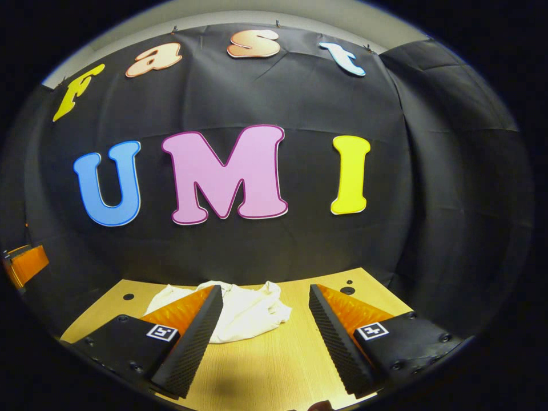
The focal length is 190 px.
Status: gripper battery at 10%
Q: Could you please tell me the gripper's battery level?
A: It is at 10%.
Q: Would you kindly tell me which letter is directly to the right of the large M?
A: The yellow letter I is to the right of the M.
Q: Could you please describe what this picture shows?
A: A fisheye view from a gripper shows a crumpled pale cloth on a wooden table, with colourful letters spelling "Fast UMI" on a black curtain behind it.
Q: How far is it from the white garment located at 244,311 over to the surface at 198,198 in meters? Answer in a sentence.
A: The distance separating the white garment located at 244,311 and the surface at 198,198 is roughly 0.422 meters.
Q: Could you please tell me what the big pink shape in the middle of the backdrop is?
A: It is a large letter M.
